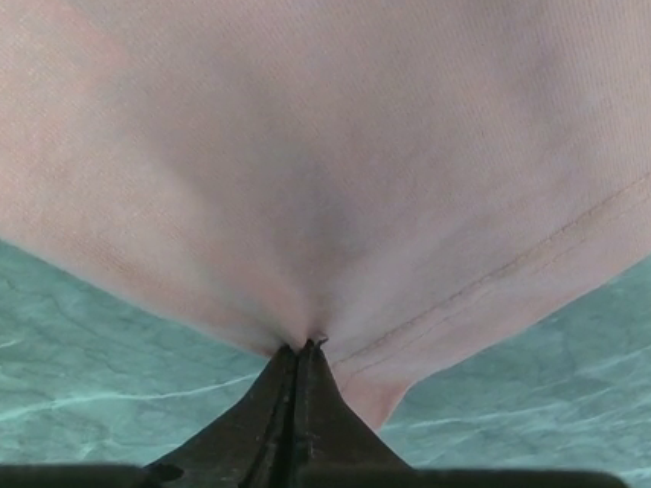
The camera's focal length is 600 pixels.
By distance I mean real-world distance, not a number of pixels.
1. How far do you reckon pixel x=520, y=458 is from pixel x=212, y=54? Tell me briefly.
approx 19.9 cm
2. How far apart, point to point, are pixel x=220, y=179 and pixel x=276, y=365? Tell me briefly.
Somewhere around 4.3 cm.
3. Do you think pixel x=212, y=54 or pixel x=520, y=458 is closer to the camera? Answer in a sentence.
Pixel x=212, y=54 is in front.
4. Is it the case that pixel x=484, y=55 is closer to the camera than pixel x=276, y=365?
Yes
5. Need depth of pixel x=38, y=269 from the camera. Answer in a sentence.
I'd estimate 11.4 cm.
